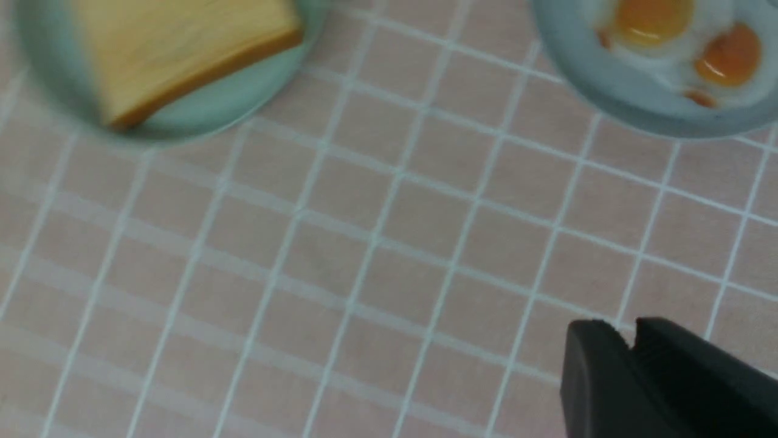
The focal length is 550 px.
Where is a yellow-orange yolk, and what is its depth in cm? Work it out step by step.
Location: (727, 64)
Opposite edges: (713, 83), (752, 29)
Span in the image = √((752 - 713)² + (83 - 29)²) = 67 px
Actual span ≈ 4.0 cm
Depth = focal length · actual span / span in the image = 550 · 4.0 / 67 = 32.8 cm
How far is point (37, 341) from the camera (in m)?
0.327
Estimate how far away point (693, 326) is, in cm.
30.8
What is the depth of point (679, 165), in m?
0.318
